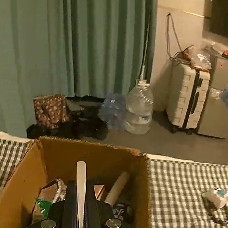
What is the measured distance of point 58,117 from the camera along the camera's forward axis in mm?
1632

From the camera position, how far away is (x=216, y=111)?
1622 mm

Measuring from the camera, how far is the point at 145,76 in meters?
1.99

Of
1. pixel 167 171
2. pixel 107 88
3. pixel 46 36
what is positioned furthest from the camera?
pixel 107 88

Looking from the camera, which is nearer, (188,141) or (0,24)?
(0,24)

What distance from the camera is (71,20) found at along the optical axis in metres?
1.75

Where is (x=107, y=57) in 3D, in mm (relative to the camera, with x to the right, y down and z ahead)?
(-51, -591, 1953)

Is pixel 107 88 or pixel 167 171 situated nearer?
pixel 167 171

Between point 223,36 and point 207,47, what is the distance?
0.23 metres

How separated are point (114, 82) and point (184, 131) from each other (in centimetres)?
90.2

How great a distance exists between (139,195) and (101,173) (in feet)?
0.33

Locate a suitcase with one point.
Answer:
[188,102]

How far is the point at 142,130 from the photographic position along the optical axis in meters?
1.67

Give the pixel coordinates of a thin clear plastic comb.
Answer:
(80, 183)

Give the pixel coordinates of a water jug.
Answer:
(138, 108)

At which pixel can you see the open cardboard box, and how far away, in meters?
(10, 189), 0.256 meters

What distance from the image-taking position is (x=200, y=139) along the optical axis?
1733 mm

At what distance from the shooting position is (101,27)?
1.81 m

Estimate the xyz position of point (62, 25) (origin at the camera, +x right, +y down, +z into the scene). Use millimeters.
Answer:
(-466, -885, 1699)

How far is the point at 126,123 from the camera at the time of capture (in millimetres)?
1662

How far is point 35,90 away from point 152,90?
1.19 m
